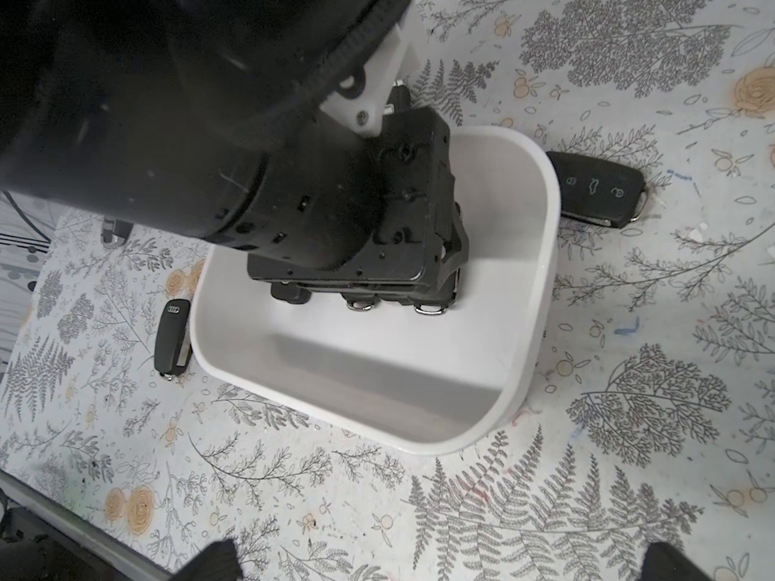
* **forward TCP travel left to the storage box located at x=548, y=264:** 4.7 inches.
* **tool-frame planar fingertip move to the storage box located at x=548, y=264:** Right 1.9 inches and up 1.0 inches.
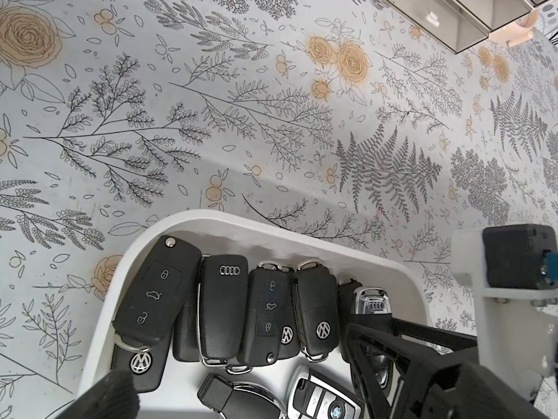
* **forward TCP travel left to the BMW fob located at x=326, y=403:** 4.5 inches.
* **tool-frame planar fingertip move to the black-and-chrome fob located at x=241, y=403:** Left 1.5 inches and down 6.1 inches.
